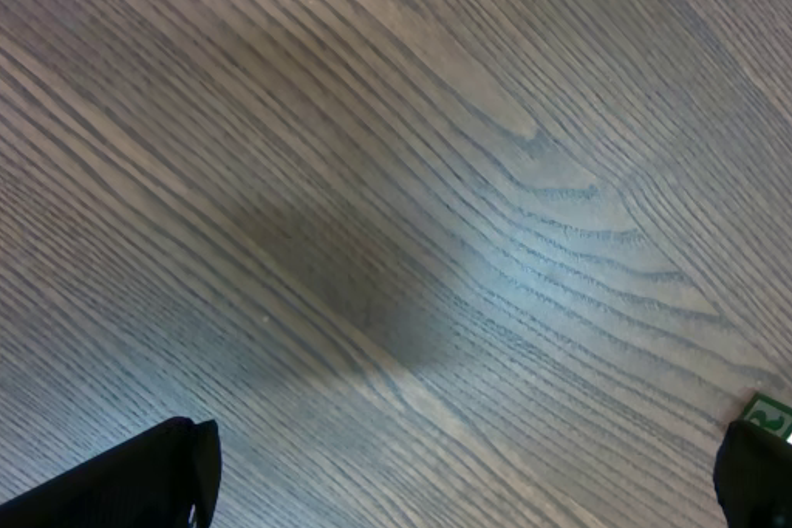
<question>Determine the left-right offset of the green-faced cube at [769, 415] from the fingertips. In meters, please.</question>
<answer>right by 0.162 meters</answer>
<question>Estimate how far from the lens the green-faced cube at [769, 415] is. In meters, please.</question>
<answer>approx. 0.250 meters</answer>
